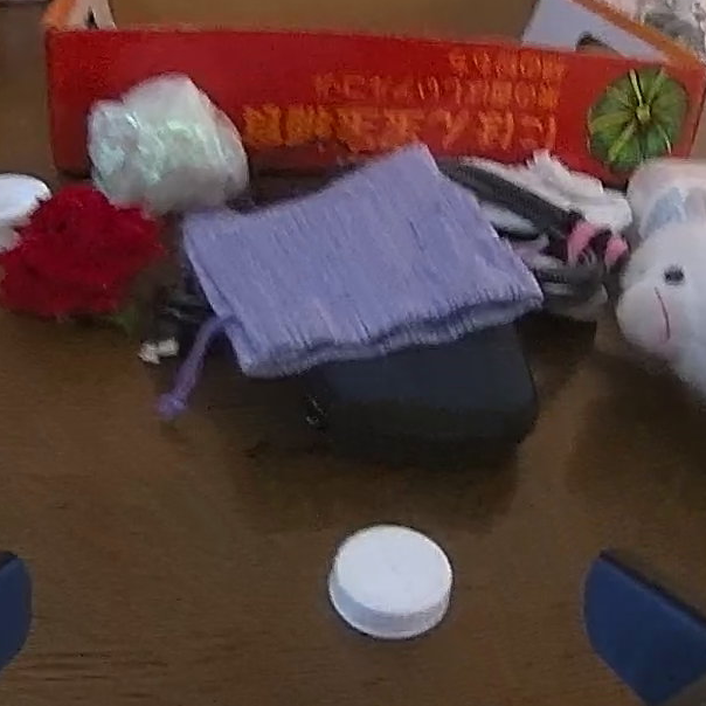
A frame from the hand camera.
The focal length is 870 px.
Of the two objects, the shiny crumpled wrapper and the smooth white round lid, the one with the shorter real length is the smooth white round lid.
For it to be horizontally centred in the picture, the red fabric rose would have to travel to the right.
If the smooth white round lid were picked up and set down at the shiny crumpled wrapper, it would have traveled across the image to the left.
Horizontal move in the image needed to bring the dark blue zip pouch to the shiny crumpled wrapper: left.
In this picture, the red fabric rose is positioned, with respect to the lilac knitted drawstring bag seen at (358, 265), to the left.
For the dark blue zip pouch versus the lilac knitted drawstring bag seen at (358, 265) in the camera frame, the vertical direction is down.
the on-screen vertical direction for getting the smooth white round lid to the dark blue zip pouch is up
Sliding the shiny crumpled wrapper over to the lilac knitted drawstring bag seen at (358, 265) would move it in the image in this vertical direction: down.
